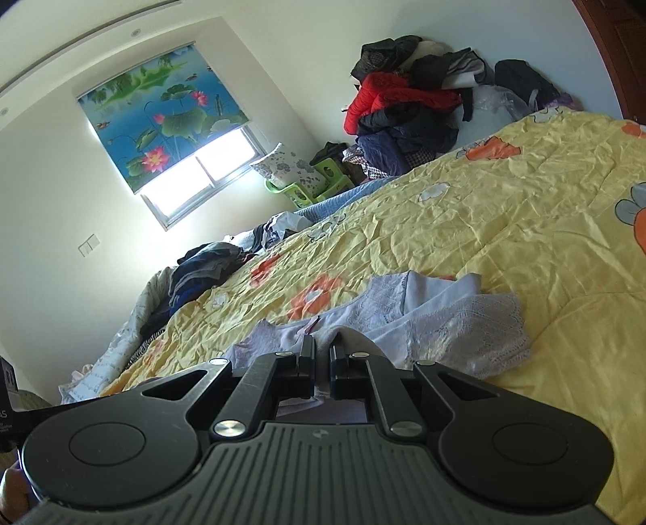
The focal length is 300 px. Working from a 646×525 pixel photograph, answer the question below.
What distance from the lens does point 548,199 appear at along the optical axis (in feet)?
0.875

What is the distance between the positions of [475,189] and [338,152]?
237.2 centimetres

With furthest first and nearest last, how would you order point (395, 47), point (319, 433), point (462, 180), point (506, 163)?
point (395, 47) → point (462, 180) → point (506, 163) → point (319, 433)

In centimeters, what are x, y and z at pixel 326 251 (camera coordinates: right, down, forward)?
(1.6, -3.7, 59.1)

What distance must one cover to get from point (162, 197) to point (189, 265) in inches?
63.14

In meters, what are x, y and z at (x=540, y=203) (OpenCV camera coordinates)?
(0.257, -0.077, 0.274)

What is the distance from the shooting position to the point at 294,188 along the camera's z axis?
7.186 feet

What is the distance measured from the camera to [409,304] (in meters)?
0.286

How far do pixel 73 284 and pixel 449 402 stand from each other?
2.519 meters

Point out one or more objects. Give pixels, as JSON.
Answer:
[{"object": "lace sleeve", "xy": [468, 335]}]

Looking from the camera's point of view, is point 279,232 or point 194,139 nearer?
point 279,232

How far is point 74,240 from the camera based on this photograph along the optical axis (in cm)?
173.0

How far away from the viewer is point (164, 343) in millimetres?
719

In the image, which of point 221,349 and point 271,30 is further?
point 271,30

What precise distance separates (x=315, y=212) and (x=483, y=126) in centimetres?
102.5

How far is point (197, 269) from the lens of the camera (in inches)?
35.81

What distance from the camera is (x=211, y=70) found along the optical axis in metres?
2.297

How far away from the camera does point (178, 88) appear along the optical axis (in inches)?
84.20
